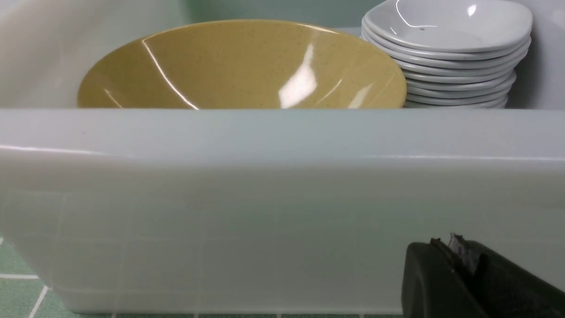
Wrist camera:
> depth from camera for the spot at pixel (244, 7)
Depth: 575 millimetres.
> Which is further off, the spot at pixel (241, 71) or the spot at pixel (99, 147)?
The spot at pixel (241, 71) is further.
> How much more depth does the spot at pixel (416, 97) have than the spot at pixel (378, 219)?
It's 176 millimetres deeper.
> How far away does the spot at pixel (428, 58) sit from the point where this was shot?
Estimated at 319 millimetres.
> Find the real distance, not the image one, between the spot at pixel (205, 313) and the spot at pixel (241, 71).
211 millimetres
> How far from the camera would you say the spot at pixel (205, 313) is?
238 millimetres from the camera.
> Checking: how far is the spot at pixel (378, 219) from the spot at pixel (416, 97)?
It comes to 202 millimetres.
